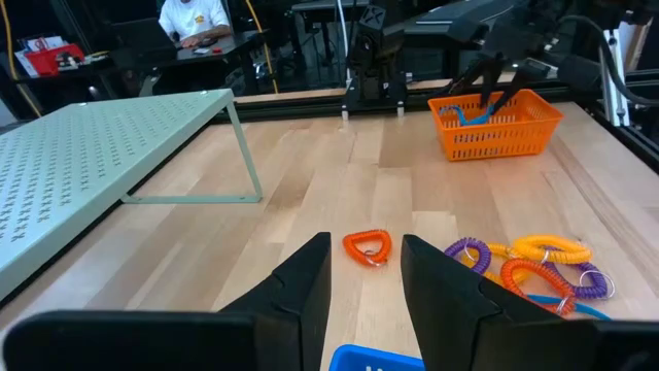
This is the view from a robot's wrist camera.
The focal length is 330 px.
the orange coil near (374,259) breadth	5cm.
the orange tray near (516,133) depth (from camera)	44cm.
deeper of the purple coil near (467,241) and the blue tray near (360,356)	The purple coil.
